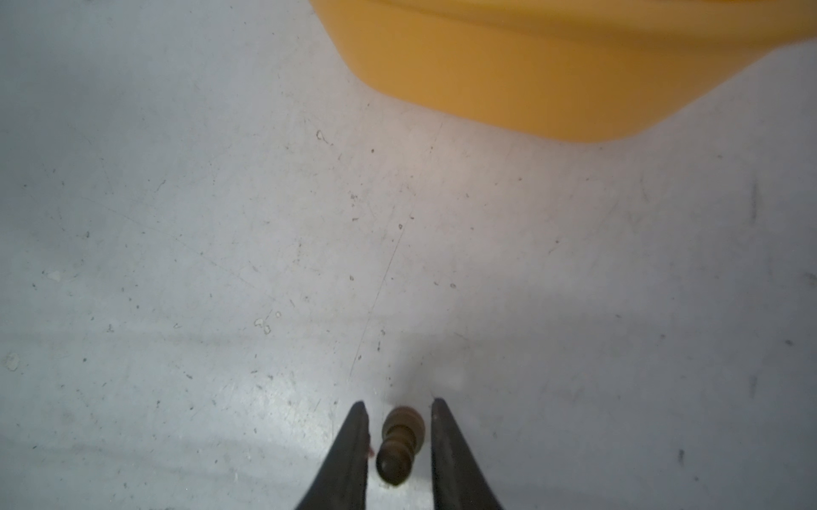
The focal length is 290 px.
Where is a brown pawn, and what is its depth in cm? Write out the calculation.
Location: (404, 427)
Endpoints: (390, 483), (409, 407)
Apparent size = √((409 - 390)² + (483 - 407)²) = 78 px
True size ≈ 2.7 cm
Distance from the camera = focal length × true size / apparent size = 290 × 2.7 / 78 = 10.0 cm
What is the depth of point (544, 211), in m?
0.112
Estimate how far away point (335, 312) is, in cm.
12.1
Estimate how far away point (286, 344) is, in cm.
12.3
